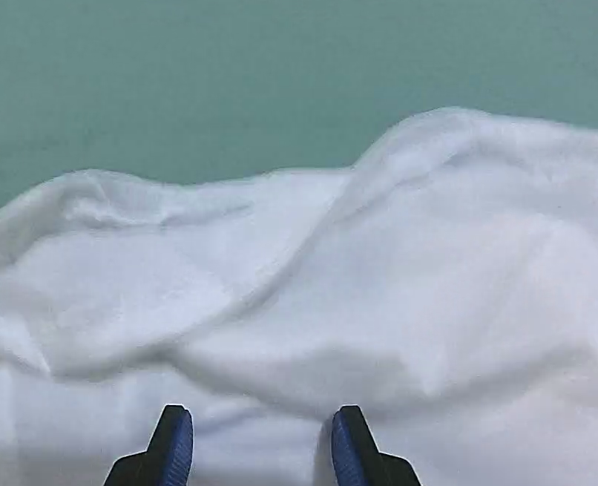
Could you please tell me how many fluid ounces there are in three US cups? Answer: There are 24 US fluid ounces in three US cups.
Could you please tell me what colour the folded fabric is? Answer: The folded fabric is white.
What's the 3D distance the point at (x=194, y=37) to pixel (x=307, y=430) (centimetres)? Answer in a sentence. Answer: The point at (x=194, y=37) and pixel (x=307, y=430) sit about 20.9cm from each other.
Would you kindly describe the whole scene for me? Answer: A rumpled piece of fabric with soft folds fills most of the view, with a plain background beyond it. Two dark gripper fingers with bluish inner faces reach in from the bottom edge, and they are apart from each other.
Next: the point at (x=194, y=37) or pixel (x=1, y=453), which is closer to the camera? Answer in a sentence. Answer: In the comparison between the point at (x=194, y=37) and pixel (x=1, y=453), the closer to the camera is pixel (x=1, y=453).
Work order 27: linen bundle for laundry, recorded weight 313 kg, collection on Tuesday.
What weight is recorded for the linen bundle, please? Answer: 313 kg
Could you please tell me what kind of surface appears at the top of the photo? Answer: A plain, smooth-looking green surface appears at the top of the photo.
